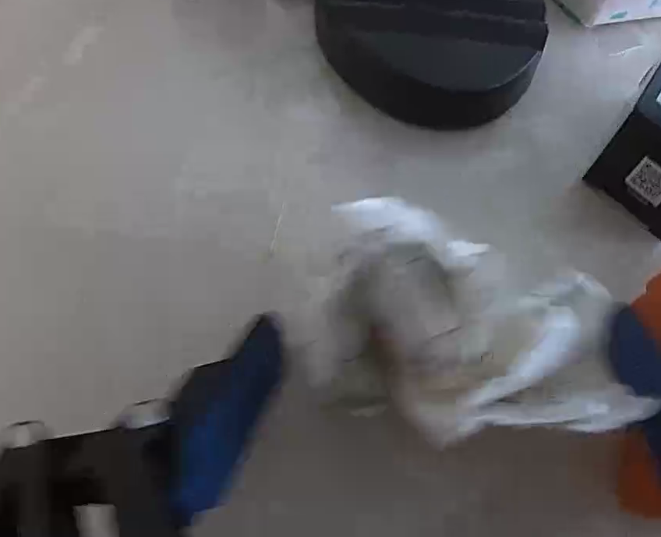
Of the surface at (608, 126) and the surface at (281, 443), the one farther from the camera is the surface at (608, 126).
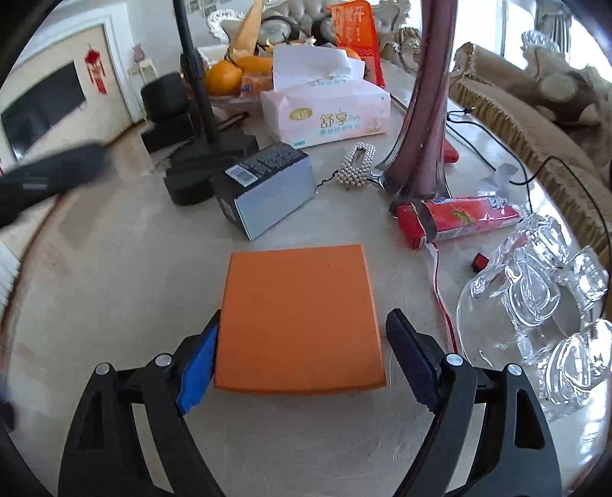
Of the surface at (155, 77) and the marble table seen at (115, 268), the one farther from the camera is the surface at (155, 77).
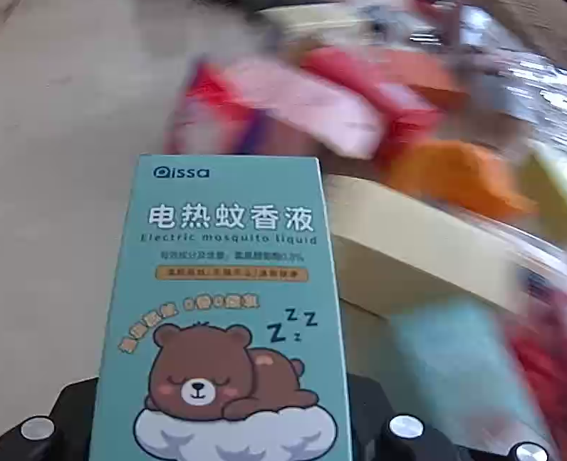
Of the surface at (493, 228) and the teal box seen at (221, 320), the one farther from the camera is the surface at (493, 228).
